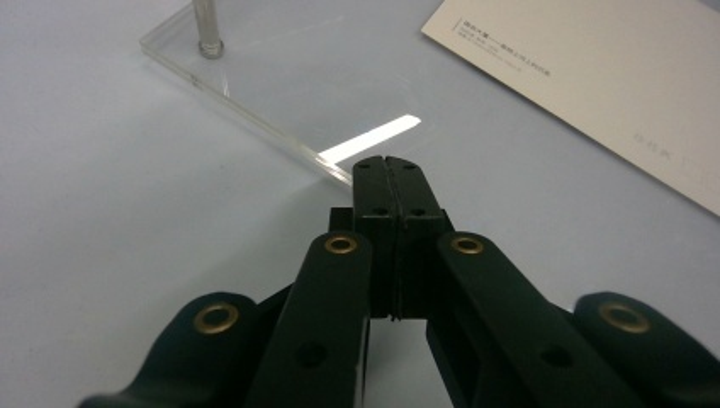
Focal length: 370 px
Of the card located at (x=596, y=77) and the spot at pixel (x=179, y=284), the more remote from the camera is the card located at (x=596, y=77).
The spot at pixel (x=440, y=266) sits 2.6 in from the camera.
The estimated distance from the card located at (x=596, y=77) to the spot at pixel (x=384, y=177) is 5.0 in.
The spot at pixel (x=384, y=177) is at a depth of 3.5 in.
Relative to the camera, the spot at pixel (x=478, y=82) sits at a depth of 5.6 in.
